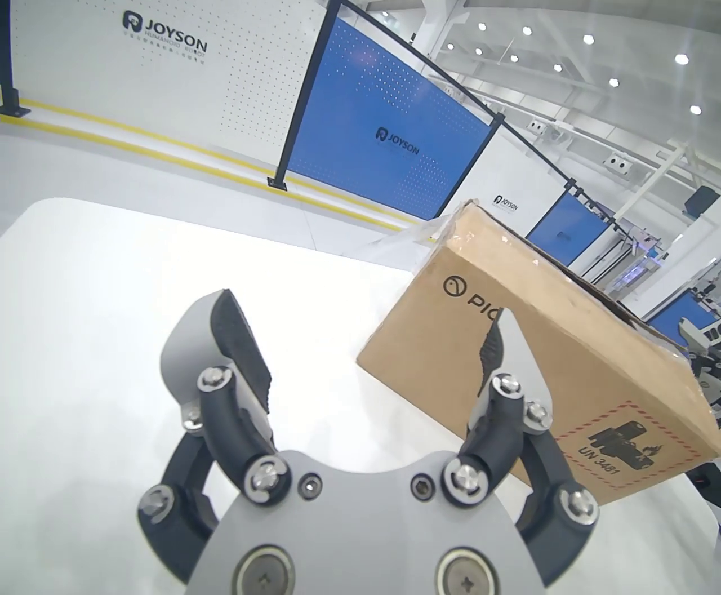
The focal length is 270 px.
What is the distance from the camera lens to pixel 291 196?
1943 mm

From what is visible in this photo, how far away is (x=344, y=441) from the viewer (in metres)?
0.230

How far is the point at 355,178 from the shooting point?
209.9 centimetres

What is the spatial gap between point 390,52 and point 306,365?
2086mm

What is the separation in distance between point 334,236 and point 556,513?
1.828 m

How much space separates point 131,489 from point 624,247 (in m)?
6.115

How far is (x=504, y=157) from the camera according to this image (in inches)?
92.39

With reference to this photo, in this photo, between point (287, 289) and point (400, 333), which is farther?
point (287, 289)

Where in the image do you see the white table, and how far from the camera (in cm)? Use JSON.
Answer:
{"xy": [113, 271], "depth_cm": 24.0}

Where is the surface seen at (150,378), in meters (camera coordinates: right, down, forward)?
(-0.165, 0.062, 0.197)

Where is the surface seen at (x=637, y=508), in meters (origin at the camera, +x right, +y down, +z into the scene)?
(0.376, 0.294, 0.326)

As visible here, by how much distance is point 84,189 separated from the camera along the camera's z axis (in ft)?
3.459

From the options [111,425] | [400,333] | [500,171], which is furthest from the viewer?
[500,171]

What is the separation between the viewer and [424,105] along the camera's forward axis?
6.128ft

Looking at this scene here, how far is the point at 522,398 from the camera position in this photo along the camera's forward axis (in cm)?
8.2

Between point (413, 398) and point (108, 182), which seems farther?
point (108, 182)

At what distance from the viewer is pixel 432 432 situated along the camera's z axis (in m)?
0.273

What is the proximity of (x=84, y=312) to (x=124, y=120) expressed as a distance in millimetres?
1957
